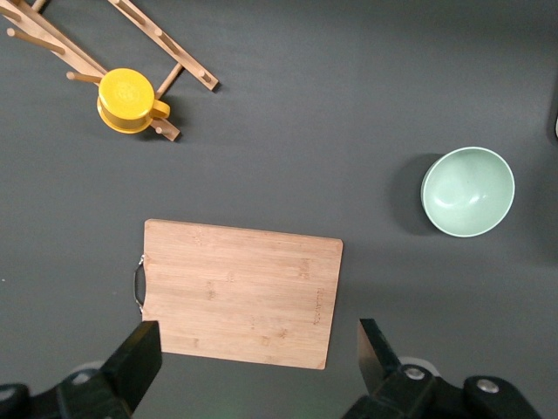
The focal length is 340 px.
### So how far is the spot at (482, 107) from the spot at (175, 164) in millimetres? Reply in plain English.
roughly 500 millimetres

### What's the distance from my viewpoint to the spot at (402, 389) in millimetres? Reply in plain English.
Roughly 97 millimetres from the viewpoint.

### Under 1000 millimetres from the camera, the spot at (243, 133)? Return a boolean.
true

### Of the spot at (275, 368) and the spot at (435, 75), is the latter farther from the camera? Return a boolean.
false

### Could you estimate how far the spot at (175, 164) is from the camera in millimetres? Reply in plain English.
It's 556 millimetres away.

